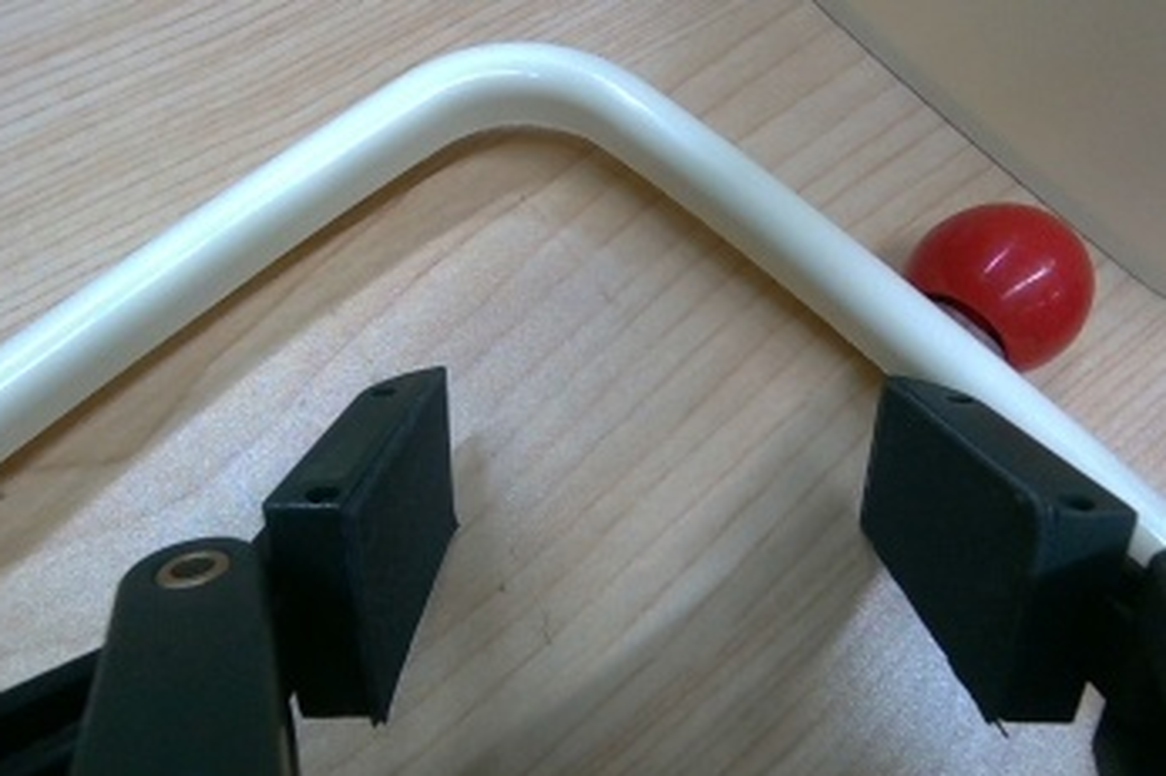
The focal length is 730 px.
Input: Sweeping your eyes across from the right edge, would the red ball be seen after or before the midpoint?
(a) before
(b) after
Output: a
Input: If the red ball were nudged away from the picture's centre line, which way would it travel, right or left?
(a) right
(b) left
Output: a
